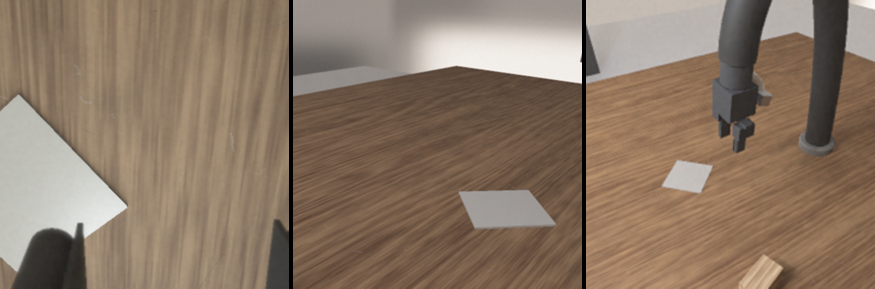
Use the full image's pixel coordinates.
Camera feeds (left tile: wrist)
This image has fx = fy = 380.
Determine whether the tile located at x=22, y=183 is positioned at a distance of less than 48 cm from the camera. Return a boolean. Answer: true
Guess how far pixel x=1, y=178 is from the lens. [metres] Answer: The camera is 0.228 m from pixel x=1, y=178.
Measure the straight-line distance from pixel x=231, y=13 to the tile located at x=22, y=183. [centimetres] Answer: About 15.3 cm apart.
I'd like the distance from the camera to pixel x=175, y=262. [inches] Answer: Pixel x=175, y=262 sits about 9.7 in away.
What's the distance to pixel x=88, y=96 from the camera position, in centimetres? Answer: Pixel x=88, y=96 sits about 20.5 cm away.
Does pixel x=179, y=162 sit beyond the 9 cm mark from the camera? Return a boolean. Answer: true
